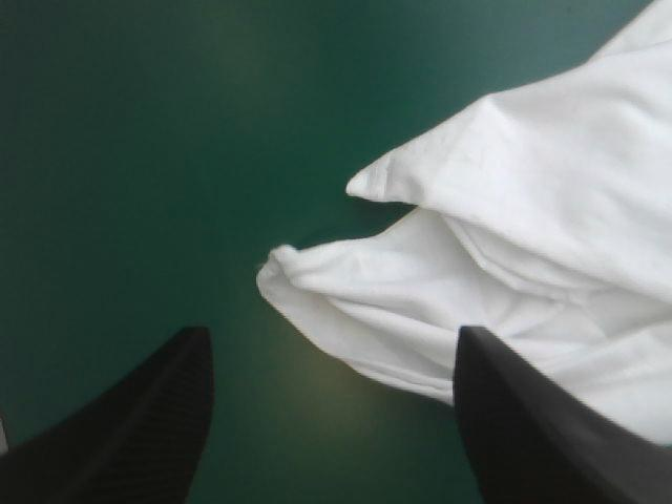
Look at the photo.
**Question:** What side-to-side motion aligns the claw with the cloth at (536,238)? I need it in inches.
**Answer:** Approximately 3.0 in to the right.

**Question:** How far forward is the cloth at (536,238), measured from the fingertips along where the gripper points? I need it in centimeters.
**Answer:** 8.2 cm forward.

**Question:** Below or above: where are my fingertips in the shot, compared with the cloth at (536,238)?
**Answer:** In the shot, the fingertips are below the cloth at (536,238).

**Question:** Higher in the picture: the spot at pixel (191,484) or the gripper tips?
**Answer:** In the picture, the gripper tips appear higher than the spot at pixel (191,484).

